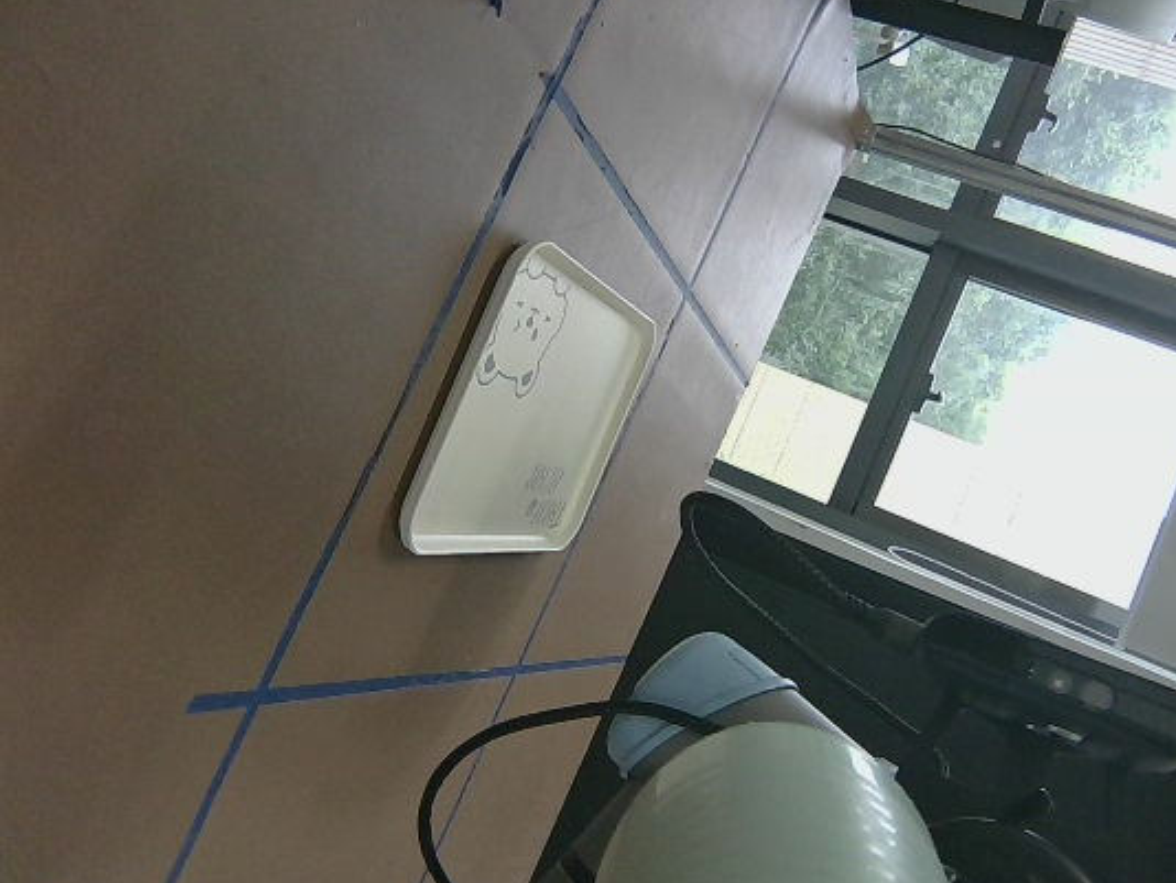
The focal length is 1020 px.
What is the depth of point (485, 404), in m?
0.69
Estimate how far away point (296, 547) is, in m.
0.55
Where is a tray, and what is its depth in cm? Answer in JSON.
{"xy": [551, 375], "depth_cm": 77.5}
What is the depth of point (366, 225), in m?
0.50
